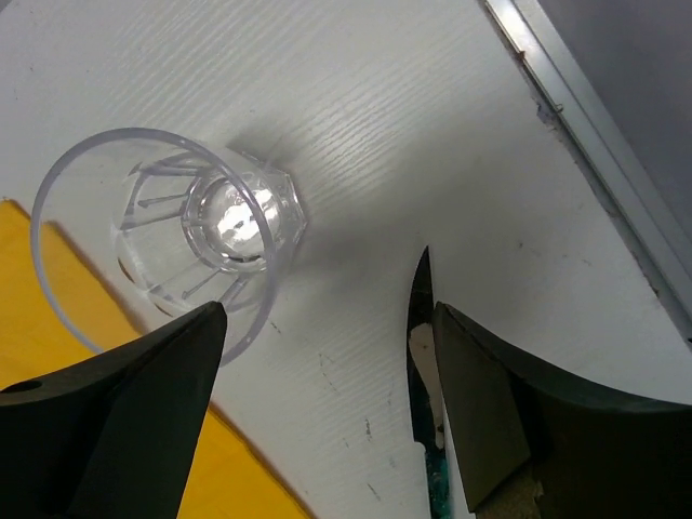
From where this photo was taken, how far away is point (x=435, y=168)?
Approximately 20.4 centimetres.
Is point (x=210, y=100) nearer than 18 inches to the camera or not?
Yes.
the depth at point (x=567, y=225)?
Approximately 20.3 centimetres.
